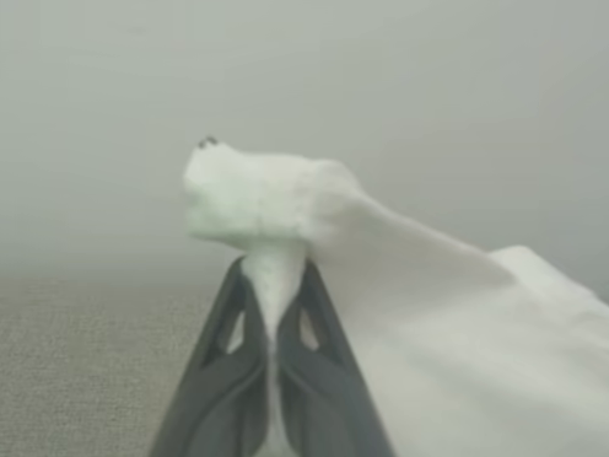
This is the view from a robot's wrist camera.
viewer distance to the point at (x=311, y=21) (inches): 19.5
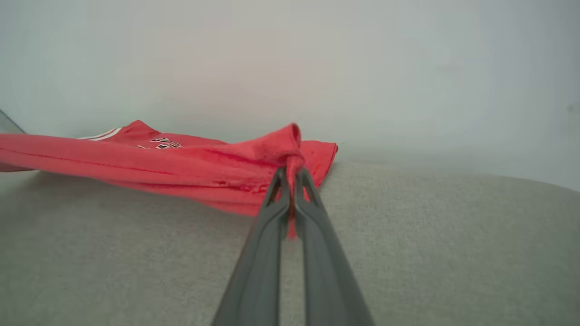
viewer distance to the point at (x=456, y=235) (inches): 8.4
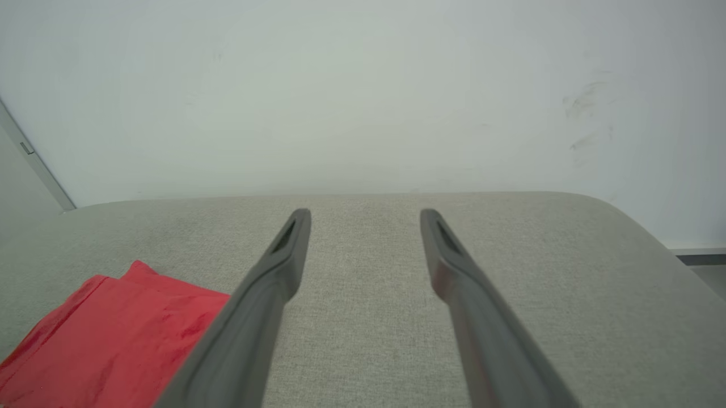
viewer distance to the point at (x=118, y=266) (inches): 14.7
